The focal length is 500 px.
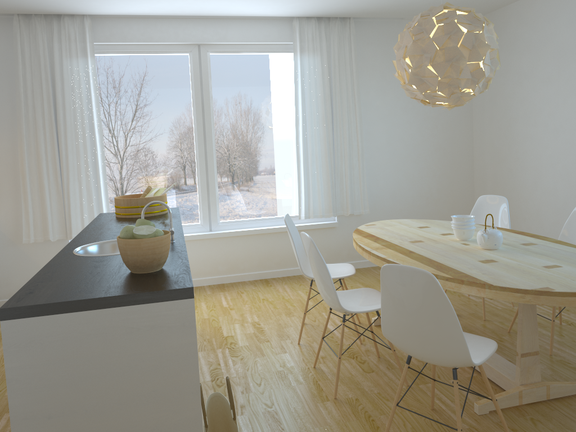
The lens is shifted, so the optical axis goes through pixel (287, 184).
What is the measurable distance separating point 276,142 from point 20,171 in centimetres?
248

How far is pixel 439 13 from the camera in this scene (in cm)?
290

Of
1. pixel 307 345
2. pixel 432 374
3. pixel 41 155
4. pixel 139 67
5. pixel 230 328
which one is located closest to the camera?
pixel 432 374

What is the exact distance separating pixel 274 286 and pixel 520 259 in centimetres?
275

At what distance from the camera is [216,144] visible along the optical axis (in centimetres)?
517

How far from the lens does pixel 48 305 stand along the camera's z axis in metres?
1.59

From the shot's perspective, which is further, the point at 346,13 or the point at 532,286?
the point at 346,13

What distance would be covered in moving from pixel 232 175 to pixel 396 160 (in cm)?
183

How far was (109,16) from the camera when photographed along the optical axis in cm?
475

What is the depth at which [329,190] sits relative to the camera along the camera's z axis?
207 inches

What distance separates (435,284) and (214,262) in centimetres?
349

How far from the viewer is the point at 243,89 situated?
520cm

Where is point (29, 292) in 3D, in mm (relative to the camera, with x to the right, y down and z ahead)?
(-899, 374, 1731)

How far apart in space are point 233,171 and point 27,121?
1992 mm

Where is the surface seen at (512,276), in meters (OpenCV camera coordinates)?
(1.08, 0.44, 2.41)

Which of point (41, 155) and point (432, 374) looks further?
point (41, 155)

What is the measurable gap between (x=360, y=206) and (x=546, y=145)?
1895 millimetres

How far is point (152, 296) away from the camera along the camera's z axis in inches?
65.6

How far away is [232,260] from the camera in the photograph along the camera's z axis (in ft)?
17.1

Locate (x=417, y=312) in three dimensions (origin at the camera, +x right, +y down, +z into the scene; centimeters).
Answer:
(53, 53, 205)

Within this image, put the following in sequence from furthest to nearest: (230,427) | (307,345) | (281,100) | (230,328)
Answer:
(281,100) → (230,328) → (307,345) → (230,427)

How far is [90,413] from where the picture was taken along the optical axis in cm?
165

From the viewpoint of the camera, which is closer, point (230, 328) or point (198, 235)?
point (230, 328)
